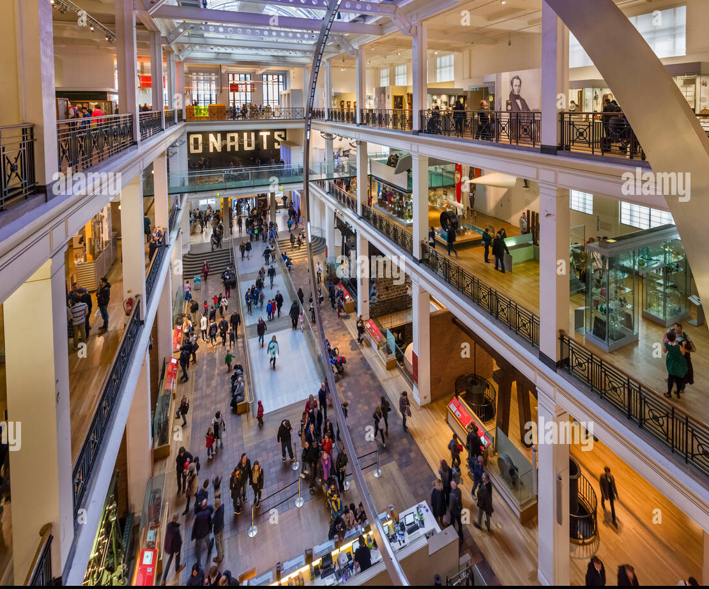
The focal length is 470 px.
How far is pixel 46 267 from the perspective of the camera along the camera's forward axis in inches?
193

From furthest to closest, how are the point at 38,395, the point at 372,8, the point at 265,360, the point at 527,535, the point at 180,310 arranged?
the point at 180,310 > the point at 265,360 > the point at 372,8 > the point at 527,535 > the point at 38,395

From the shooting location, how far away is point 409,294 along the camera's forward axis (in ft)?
75.6

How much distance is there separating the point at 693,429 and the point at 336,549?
702 cm

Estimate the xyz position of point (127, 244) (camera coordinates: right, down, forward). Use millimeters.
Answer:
(-5494, -1214, 11500)

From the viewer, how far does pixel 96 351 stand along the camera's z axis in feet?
30.3

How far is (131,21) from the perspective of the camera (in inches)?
475

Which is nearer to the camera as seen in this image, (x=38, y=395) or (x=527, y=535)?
(x=38, y=395)

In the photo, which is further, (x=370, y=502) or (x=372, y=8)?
(x=372, y=8)

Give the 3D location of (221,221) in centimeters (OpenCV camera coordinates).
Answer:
(-1014, -559, 3602)

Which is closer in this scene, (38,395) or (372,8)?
(38,395)

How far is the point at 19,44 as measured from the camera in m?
4.78

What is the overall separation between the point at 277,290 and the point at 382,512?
50.9ft

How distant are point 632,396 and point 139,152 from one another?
11.2 m

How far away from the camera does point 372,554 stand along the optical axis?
30.7 ft

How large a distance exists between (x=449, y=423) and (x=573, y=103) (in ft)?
32.2

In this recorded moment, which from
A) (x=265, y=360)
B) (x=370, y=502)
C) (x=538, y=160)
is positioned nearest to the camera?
(x=370, y=502)

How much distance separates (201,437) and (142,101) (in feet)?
62.9

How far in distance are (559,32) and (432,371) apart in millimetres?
10690

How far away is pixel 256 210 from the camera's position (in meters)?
37.8

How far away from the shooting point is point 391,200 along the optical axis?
2328 cm

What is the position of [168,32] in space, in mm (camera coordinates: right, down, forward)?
(-7942, -11231, 20358)

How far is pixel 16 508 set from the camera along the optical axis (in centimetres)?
482
